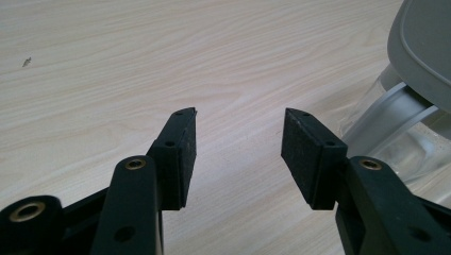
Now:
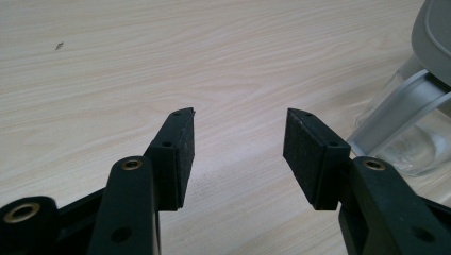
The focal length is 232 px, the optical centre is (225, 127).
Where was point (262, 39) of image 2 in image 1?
[242, 42]
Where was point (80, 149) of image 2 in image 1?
[49, 177]
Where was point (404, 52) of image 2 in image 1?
hidden
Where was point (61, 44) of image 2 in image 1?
[28, 60]
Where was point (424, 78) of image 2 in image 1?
[403, 91]
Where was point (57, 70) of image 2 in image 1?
[25, 90]
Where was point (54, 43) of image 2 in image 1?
[21, 59]
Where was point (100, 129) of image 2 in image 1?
[71, 153]
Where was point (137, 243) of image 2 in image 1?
on the gripper
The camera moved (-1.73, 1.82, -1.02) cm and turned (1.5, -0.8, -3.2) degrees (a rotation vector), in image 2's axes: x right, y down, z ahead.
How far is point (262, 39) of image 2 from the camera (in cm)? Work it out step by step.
Same point in image 1: (242, 42)
Lens distortion: small
With the camera's turn undone = (242, 42) rotated by (-1.5, 0.8, 3.2) degrees = (250, 50)
Shift in x = 250 - 262 = -12 px
Pixels from centre = 250 - 225 = 25 px
Depth = (focal length × move right - pixels from centre × move ahead) / shift = (232 × (-1.73) - 25 × (-1.02)) / (-12) = (-401.36 - (-25.5)) / (-12) = -375.86 / (-12) = 31.3 cm
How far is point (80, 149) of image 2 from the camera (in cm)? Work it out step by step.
Same point in image 1: (49, 177)
Lens distortion: small
With the camera's turn undone = (49, 177) rotated by (-1.5, 0.8, 3.2) degrees = (50, 173)
Shift in x = 50 - 80 = -30 px
Pixels from centre = 50 - 225 = -175 px
Depth = (focal length × move right - pixels from centre × move ahead) / shift = (232 × (-1.73) - (-175) × (-1.02)) / (-30) = (-401.36 - 178.5) / (-30) = -579.86 / (-30) = 19.3 cm
